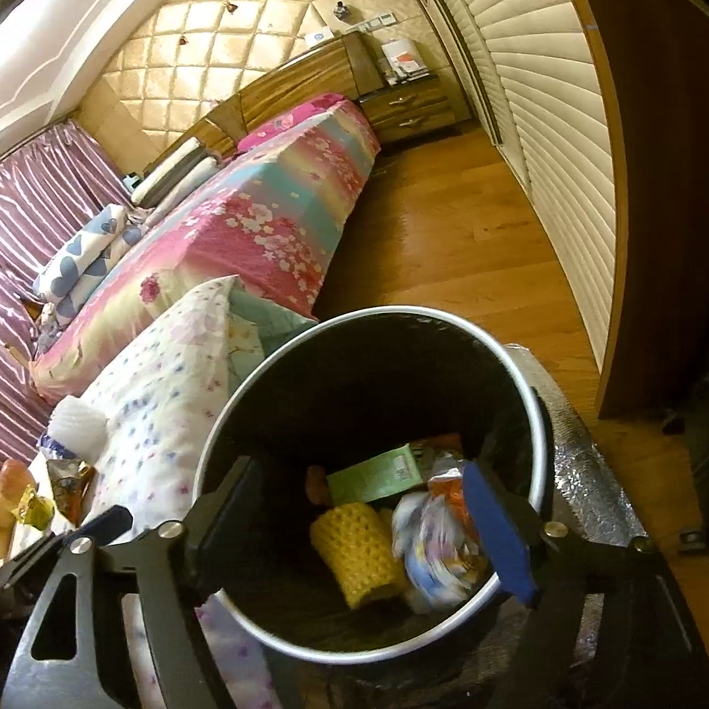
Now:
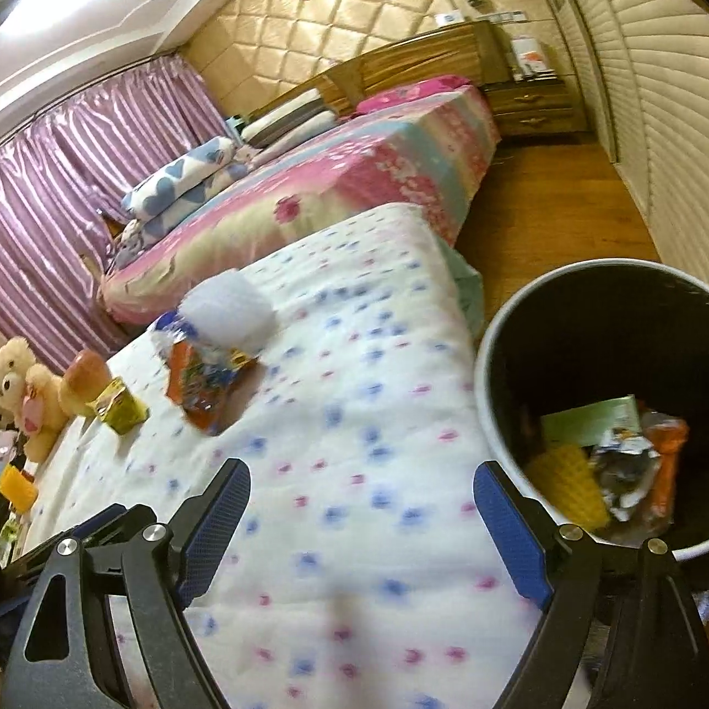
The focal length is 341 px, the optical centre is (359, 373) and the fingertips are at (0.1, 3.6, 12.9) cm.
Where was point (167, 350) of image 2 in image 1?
[47, 464]
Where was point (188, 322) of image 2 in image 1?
[55, 440]
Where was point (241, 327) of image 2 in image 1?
[82, 443]
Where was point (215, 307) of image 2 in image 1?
[62, 430]
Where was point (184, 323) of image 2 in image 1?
[54, 441]
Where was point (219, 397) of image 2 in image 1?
[77, 501]
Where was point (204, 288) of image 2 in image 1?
[55, 414]
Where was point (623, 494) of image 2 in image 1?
[407, 551]
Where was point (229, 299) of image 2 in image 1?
[69, 423]
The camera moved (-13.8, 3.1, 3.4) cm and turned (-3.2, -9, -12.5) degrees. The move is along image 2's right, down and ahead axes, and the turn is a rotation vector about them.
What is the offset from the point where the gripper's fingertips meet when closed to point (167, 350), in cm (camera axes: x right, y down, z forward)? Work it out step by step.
In image 1: (47, 464)
Lens distortion: too large to triangulate
Depth by eye ≈ 25.5 cm
Right of the camera ≈ -16.3 cm
Down from the camera ≈ -1.9 cm
Offset = (right, down, depth) - fingertips = (-16.3, -1.9, 25.5) - (0.1, 3.6, 12.9) = (-16.4, -5.5, 12.6) cm
Would the fingertips close on that exact spot? no
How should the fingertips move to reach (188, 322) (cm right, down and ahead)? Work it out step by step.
In image 1: (55, 440)
Lens distortion: too large to triangulate
Depth by eye ≈ 25.3 cm
Right of the camera ≈ -14.0 cm
Down from the camera ≈ -4.2 cm
Offset = (right, down, depth) - fingertips = (-14.0, -4.2, 25.3) - (0.1, 3.6, 12.9) = (-14.1, -7.8, 12.4) cm
Would the fingertips close on that exact spot? no
